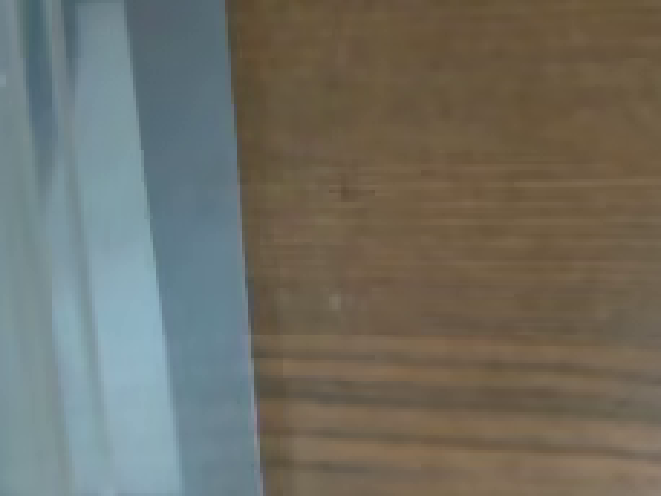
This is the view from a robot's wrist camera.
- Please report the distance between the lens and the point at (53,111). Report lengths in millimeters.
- Estimated at 234mm.
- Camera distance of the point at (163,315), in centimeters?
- 23.8cm, roughly.
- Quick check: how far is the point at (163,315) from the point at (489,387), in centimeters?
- It comes to 8.3cm.
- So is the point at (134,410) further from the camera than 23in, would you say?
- no
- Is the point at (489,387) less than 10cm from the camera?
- no
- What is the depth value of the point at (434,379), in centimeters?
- The point at (434,379) sits about 22.8cm away.
